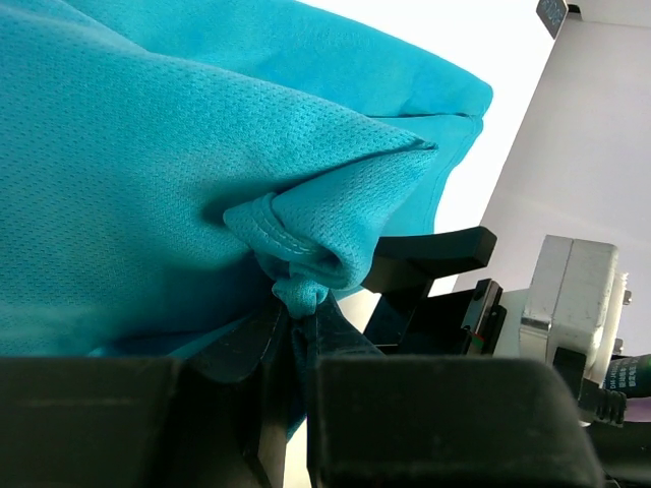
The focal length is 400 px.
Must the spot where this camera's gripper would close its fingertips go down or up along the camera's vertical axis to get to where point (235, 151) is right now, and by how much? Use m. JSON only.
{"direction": "up", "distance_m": 0.043}

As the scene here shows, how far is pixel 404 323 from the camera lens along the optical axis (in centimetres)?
22.9

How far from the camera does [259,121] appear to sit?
10.6 cm

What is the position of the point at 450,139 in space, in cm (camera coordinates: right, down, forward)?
(11.3, -9.2, 33.9)

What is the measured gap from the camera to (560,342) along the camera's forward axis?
12.9cm

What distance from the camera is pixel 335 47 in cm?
20.6

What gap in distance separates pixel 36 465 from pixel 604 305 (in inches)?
5.85

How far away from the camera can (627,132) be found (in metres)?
0.52

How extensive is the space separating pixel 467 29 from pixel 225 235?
30.0 cm

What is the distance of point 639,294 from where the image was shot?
0.53m

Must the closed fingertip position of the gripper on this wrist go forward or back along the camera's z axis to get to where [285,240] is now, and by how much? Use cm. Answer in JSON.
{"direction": "back", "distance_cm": 4.0}

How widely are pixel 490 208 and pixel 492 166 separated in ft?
0.43

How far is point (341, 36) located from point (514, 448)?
0.701ft

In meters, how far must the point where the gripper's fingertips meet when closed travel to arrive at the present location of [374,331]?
0.12

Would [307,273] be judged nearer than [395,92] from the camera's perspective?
Yes

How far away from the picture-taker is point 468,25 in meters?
0.32

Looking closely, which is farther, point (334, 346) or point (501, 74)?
point (501, 74)

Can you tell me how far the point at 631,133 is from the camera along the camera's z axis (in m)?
0.51

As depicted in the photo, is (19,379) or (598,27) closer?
(19,379)

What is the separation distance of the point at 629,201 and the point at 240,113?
0.60 meters

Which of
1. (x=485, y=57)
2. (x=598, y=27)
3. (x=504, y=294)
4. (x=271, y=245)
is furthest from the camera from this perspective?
(x=598, y=27)

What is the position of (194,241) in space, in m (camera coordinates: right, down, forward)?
(-0.039, -0.002, 0.128)

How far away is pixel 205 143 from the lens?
0.11m

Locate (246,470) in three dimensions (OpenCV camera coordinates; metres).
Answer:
(-0.012, 0.038, 0.068)

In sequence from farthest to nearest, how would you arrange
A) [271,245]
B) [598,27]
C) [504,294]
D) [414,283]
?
[598,27]
[414,283]
[504,294]
[271,245]

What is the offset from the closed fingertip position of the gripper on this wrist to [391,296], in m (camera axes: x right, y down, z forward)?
(0.053, 0.015, 0.111)

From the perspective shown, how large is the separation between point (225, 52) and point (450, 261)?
0.14m
